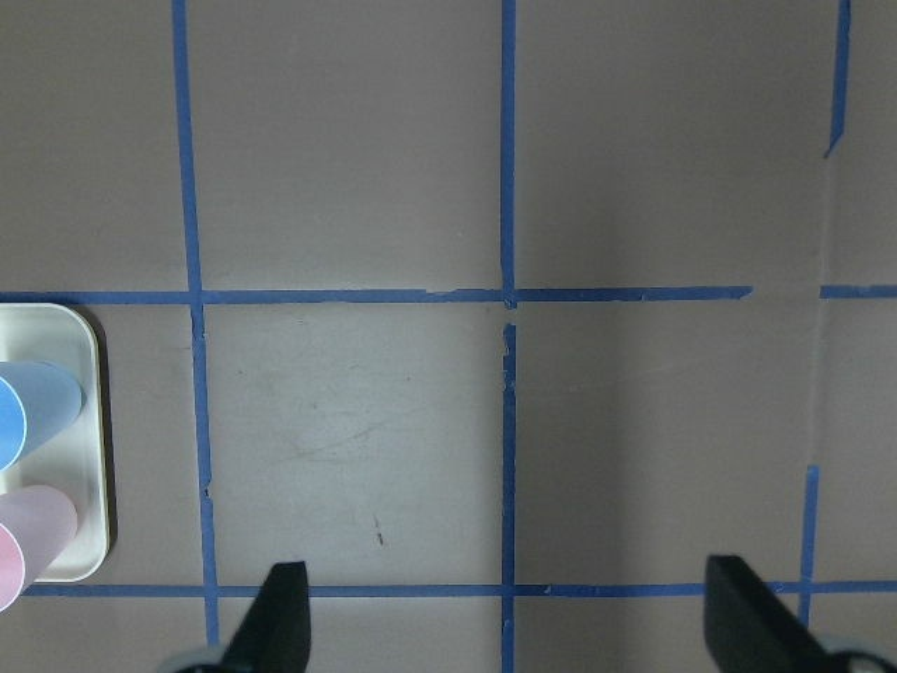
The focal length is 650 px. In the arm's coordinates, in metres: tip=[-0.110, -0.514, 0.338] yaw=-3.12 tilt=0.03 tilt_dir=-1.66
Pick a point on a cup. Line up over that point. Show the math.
Cup: pixel (42, 398)
Where the gripper would land: (470, 376)
Offset right in the image ≈ -0.299 m
Offset up in the image ≈ -0.002 m
Image right, in the arm's axes = (cos(yaw), sin(yaw)) = (cos(-3.12), sin(-3.12)) = (-1.000, -0.022)
Image up, in the arm's axes = (-sin(yaw), cos(yaw)) = (0.022, -1.000)
Move = offset right · image right + offset up · image up = -0.299 · (-1.000, -0.022) + (-0.002) · (0.022, -1.000) = (0.299, 0.009) m
Target = tip + move = (-0.110, -0.514) + (0.299, 0.009) = (0.189, -0.505) m
Length of the move = √(0.299² + 0.009²) = 0.299 m
Already lined up (within 0.02 m)? 0.299 ≥ 0.02, so no
